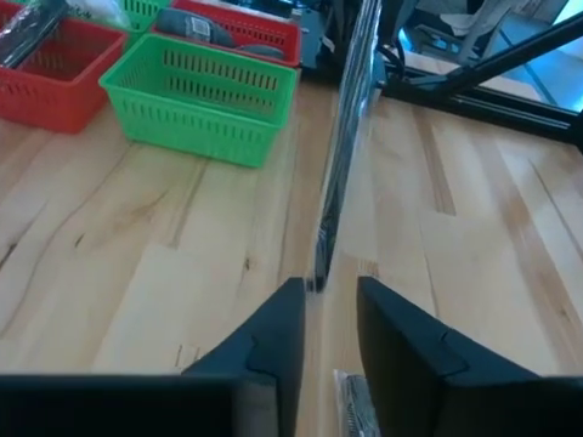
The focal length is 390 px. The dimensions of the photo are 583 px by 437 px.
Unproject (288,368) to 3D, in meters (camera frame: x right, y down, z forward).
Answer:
(0.000, 0.024, 0.062)

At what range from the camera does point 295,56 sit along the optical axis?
0.421 m

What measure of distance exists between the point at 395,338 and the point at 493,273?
30.5 centimetres

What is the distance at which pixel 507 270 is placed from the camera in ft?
1.119

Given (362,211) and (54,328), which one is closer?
(54,328)

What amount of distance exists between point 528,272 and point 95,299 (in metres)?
0.350

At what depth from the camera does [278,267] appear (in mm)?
293

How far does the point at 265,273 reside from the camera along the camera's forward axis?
0.287 m

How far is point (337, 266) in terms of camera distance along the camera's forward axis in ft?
1.002

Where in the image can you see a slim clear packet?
[341,170]

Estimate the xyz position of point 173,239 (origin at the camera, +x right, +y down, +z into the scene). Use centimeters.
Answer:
(-8.7, 1.6, 29.2)

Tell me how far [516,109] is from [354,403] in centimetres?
50.1

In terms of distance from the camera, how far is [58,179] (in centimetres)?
30.9

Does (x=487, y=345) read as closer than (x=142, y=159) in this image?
Yes

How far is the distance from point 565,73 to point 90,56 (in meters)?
3.915

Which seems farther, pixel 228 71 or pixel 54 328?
pixel 228 71

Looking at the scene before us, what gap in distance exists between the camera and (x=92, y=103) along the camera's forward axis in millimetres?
354

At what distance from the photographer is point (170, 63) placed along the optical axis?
402mm
